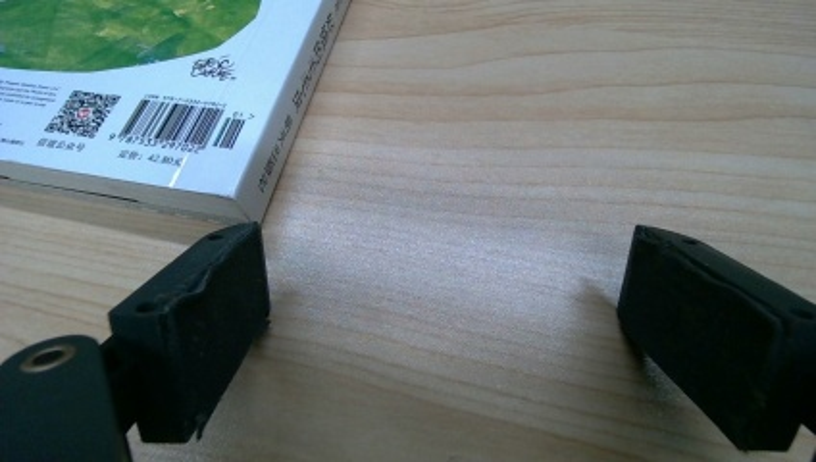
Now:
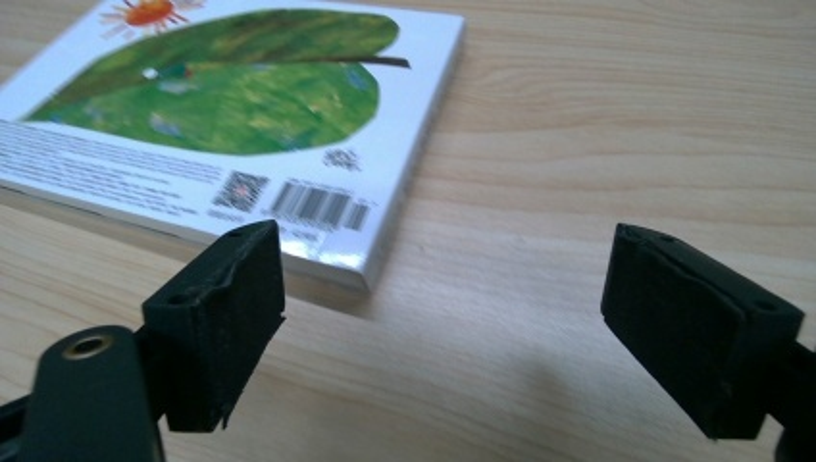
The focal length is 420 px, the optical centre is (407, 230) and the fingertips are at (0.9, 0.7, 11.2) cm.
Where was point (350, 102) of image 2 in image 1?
[224, 2]
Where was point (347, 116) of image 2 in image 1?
[221, 19]
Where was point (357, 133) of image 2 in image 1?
[233, 38]
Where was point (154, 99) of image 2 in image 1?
out of view
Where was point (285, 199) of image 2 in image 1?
[140, 119]
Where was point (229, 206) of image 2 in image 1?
[67, 132]
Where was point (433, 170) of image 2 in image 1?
[336, 83]
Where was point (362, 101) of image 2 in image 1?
[240, 0]
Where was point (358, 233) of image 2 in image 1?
[230, 151]
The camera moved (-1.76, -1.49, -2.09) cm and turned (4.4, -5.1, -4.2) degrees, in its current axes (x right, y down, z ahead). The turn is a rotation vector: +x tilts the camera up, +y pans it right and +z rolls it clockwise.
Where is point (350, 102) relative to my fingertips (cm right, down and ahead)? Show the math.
Match in image 1: (224, 2)
Lens distortion: small
Corrected for the turn = (224, 2) rotated by (-4.4, 5.1, 4.2) degrees = (287, 38)
Disparity in y = 38 - 102 = -64 px
Pixels from centre = 38 - 230 = -192 px
Depth = (focal length × move down - pixels from centre × move ahead) / disparity = (420 × (-1.49) - (-192) × (-2.09)) / (-64) = (-625.8 - 401.28) / (-64) = -1027.08 / (-64) = 16.0 cm
Right of the camera = (x - centre x) × depth / focal length = (350 - 407) × 16.0 / 420 = -2.2 cm
Down from the camera = (y - centre y) × depth / focal length = (102 - 230) × 16.0 / 420 = -4.9 cm
From the fingertips = (right, down, depth) - fingertips = (-2.2, -4.9, 16.0) - (0.9, 0.7, 11.2) = (-3.1, -5.6, 4.8) cm
Between the fingers? no
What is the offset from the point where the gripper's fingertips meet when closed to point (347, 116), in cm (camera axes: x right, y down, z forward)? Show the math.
Match in image 1: (221, 19)
Lens distortion: small
Corrected for the turn = (221, 19) rotated by (-4.4, 5.1, 4.2) degrees = (283, 53)
Disparity in x = 283 - 347 = -64 px
Pixels from centre = 283 - 407 = -124 px
Depth = (focal length × move right - pixels from centre × move ahead) / disparity = (420 × (-1.76) - (-124) × (-2.09)) / (-64) = (-739.2 - 259.16) / (-64) = -998.36 / (-64) = 15.6 cm
Right of the camera = (x - centre x) × depth / focal length = (347 - 407) × 15.6 / 420 = -2.2 cm
Down from the camera = (y - centre y) × depth / focal length = (116 - 230) × 15.6 / 420 = -4.2 cm
From the fingertips = (right, down, depth) - fingertips = (-2.2, -4.2, 15.6) - (0.9, 0.7, 11.2) = (-3.1, -4.9, 4.4) cm
Between the fingers? no
